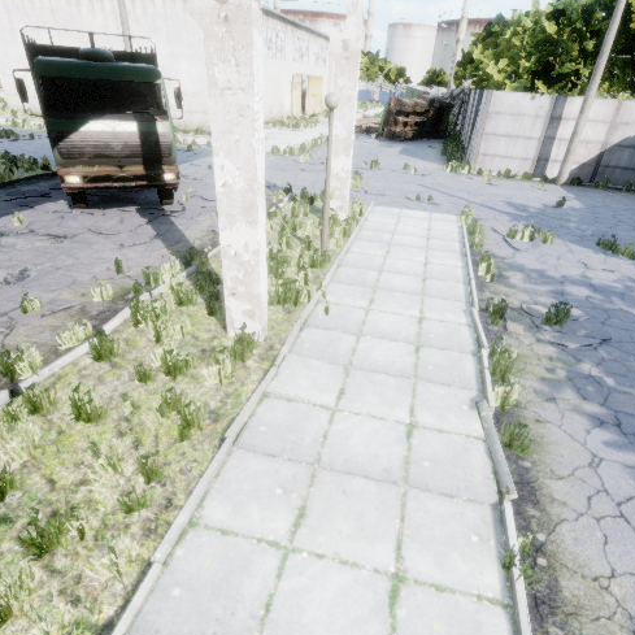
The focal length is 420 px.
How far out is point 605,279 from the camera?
9.96 metres

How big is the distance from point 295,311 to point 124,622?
5440 mm

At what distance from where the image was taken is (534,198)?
17.6m

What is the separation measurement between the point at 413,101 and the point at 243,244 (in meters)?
29.9

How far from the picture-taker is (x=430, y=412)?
18.0ft

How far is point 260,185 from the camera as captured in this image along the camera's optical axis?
5.75 meters

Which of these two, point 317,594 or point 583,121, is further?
point 583,121

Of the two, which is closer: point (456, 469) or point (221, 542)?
point (221, 542)

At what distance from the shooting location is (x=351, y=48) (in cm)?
1073

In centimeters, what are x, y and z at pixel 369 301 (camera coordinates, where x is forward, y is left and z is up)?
(829, -104, 29)

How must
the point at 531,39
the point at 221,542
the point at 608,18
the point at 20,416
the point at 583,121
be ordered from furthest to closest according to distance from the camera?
the point at 531,39 → the point at 608,18 → the point at 583,121 → the point at 20,416 → the point at 221,542

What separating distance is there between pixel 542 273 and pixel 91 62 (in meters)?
12.1

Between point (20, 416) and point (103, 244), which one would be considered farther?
point (103, 244)

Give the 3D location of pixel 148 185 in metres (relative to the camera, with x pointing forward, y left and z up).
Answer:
(11.84, 4.64, 3.61)

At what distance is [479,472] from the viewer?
4.61 meters

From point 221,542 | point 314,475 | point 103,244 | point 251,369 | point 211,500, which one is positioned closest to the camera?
point 221,542

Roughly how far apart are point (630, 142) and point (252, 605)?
82.3 feet

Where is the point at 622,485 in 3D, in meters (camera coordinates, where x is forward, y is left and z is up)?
(4.52, -3.48, -1.91)

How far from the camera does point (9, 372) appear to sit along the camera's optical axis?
18.1 ft

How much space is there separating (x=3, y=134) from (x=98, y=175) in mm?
16755

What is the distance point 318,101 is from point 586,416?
51544 mm

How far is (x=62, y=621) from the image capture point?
3037 millimetres

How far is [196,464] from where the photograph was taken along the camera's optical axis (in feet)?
15.0
